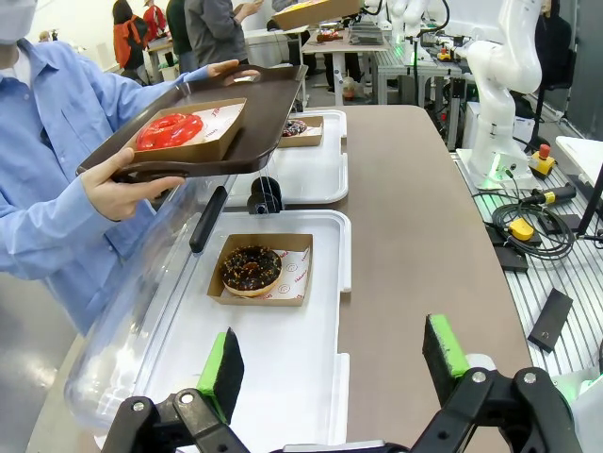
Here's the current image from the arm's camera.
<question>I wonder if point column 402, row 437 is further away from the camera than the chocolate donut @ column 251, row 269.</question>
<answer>no</answer>
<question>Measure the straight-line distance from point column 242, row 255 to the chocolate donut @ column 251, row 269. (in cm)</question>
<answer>3.7</answer>
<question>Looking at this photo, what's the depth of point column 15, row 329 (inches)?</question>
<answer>58.0</answer>
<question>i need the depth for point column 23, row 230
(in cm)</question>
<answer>33.0</answer>
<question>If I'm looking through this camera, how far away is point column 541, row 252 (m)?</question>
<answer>0.641</answer>
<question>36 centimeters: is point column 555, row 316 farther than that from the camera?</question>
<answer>yes</answer>
